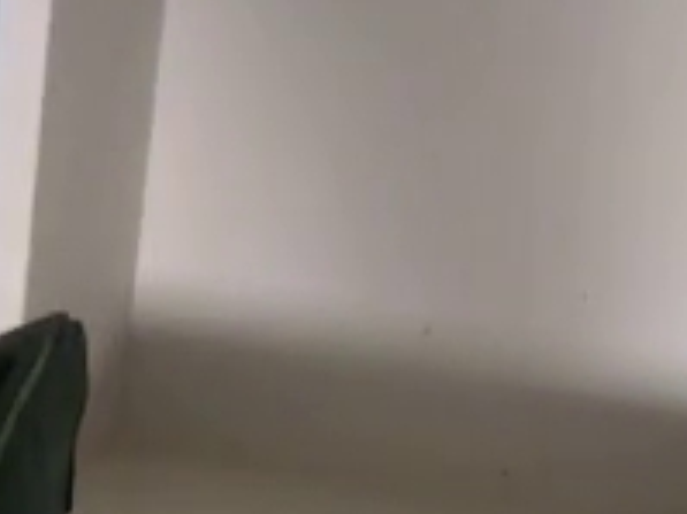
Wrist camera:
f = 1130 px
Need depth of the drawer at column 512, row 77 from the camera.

523 mm

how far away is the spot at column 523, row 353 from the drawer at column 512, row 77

126 mm

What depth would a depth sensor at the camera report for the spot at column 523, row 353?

522 mm

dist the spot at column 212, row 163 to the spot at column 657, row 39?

210 mm

